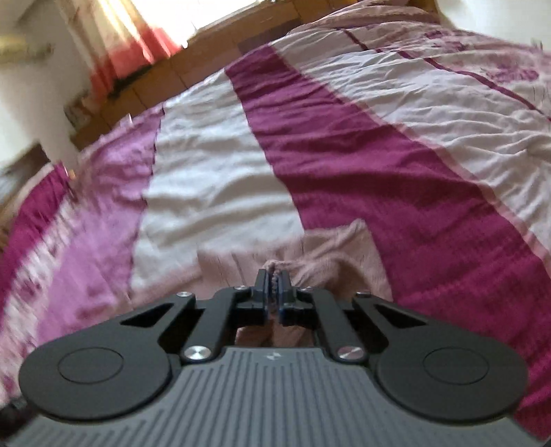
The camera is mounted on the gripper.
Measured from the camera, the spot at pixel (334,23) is 0.66 m away.
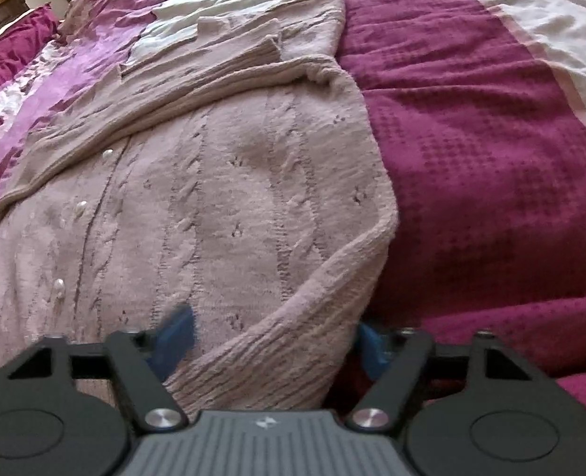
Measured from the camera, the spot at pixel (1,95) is 0.75 m away.
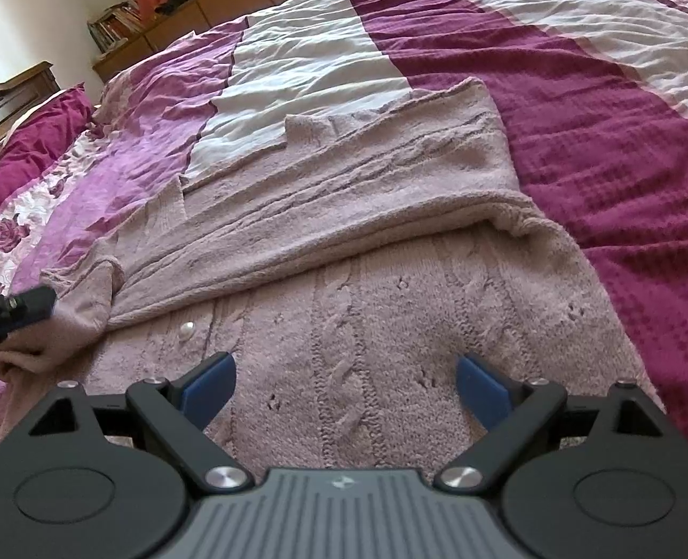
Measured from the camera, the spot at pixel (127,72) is 1.04 m away.
